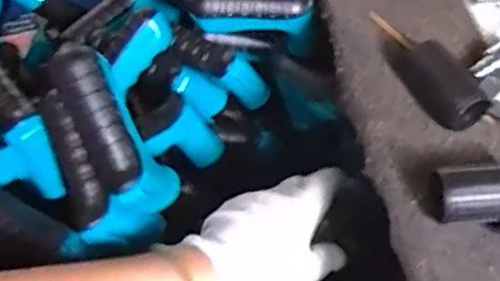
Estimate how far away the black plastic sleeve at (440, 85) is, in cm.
46.4
